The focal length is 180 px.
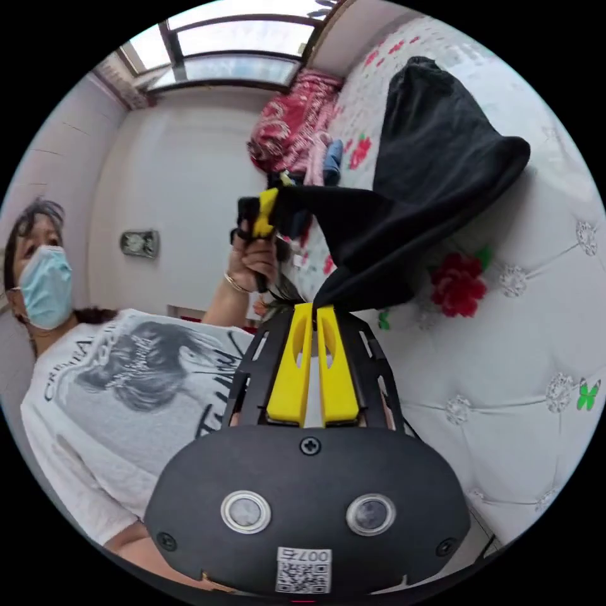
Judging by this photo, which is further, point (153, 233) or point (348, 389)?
point (153, 233)

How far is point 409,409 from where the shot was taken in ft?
0.65

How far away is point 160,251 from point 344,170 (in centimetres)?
174.1

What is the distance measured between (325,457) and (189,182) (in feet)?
6.67

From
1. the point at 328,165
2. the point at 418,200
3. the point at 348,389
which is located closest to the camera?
the point at 348,389

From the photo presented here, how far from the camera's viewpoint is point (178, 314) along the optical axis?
169.3 centimetres

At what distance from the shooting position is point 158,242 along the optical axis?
133.9 centimetres

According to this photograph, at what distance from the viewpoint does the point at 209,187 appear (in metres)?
1.32

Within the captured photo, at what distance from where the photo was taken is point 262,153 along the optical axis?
3.696 ft

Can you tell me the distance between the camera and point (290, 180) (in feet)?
2.46

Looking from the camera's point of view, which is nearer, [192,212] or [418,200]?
[418,200]

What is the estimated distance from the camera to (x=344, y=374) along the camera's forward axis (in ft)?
0.24

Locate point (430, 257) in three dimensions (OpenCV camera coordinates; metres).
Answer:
(0.174, -0.069, 0.193)

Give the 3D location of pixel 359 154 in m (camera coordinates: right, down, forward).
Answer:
(0.199, -0.512, 0.442)

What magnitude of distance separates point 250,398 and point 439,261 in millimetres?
249

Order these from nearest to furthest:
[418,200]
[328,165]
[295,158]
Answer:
[418,200]
[328,165]
[295,158]

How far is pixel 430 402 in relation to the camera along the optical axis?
16.9 cm

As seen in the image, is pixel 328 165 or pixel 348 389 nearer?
pixel 348 389

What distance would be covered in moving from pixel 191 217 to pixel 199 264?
46.7 cm

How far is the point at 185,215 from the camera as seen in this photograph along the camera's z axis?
53.01 inches

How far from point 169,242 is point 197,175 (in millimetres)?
703

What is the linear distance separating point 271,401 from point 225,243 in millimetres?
1754

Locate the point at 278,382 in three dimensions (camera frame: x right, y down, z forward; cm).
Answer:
(-0.9, 3.0, 7.1)
